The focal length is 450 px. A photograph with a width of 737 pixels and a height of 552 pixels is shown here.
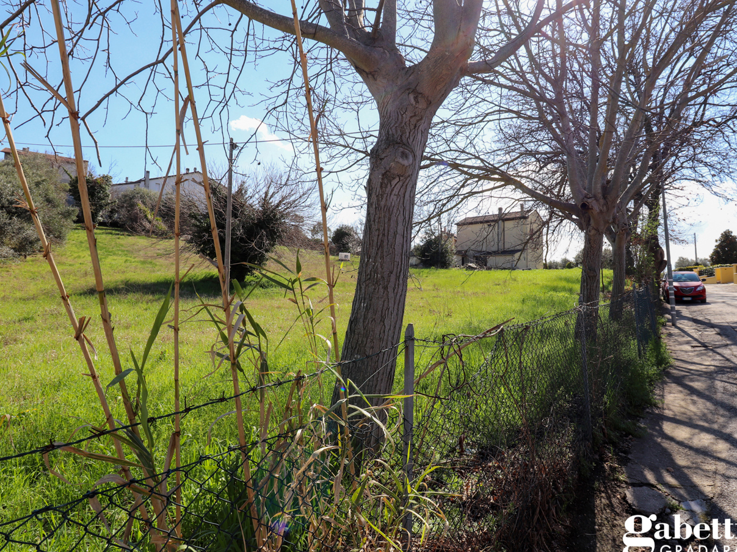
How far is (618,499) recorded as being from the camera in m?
3.60

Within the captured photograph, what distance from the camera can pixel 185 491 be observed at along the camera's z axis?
2615 mm

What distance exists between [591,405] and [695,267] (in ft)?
172

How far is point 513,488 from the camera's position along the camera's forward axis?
2681 mm

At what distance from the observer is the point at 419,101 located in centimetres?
306

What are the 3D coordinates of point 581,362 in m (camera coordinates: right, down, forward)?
(1.99, 0.81, 4.31)

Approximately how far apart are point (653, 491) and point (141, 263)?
20.0 m

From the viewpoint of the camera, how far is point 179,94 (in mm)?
1182

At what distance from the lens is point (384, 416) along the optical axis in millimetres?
2704

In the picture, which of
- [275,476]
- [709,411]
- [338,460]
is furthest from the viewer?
[709,411]

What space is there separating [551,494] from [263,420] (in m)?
2.48

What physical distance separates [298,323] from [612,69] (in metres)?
7.55

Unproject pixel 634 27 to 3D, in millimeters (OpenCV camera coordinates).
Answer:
(3270, -3070, 5621)

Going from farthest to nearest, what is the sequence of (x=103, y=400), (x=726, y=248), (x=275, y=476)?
(x=726, y=248) → (x=275, y=476) → (x=103, y=400)

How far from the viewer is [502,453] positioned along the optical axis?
9.62ft

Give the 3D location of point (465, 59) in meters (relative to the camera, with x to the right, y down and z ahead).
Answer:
(0.67, -1.52, 3.14)

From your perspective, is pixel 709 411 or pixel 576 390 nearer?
pixel 576 390

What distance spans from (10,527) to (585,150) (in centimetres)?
920

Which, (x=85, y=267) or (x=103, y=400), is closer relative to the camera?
(x=103, y=400)

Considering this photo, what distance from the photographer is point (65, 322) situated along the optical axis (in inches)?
363

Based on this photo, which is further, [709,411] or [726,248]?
[726,248]

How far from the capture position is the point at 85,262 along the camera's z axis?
18110 mm

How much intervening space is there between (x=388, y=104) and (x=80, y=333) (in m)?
2.62
